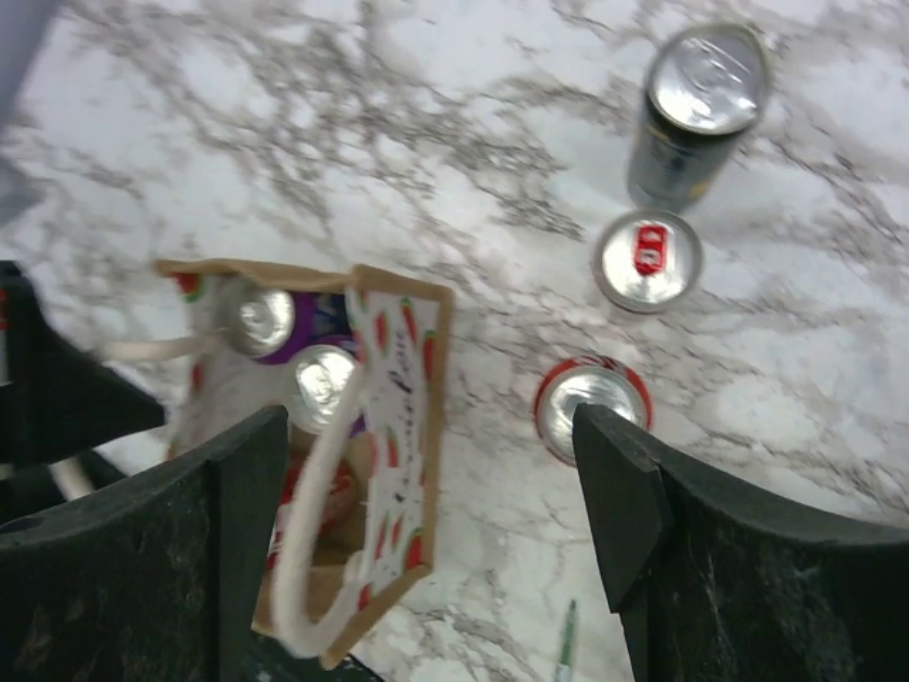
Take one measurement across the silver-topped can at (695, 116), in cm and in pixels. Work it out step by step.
Actual span ≈ 5.0 cm
Edge pixels: (643, 106), (752, 127)
Span in the image = √((752 − 643)² + (127 − 106)²) = 111 px
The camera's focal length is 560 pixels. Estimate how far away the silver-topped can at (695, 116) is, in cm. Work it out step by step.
Distance = focal length × actual span ÷ span in the image = 560 × 5.0 ÷ 111 = 25.2 cm
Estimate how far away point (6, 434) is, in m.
0.279
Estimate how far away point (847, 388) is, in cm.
36.8
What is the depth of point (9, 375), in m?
0.273
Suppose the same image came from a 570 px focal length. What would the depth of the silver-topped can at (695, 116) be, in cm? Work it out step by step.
Distance = focal length × actual span ÷ span in the image = 570 × 5.0 ÷ 111 = 25.7 cm
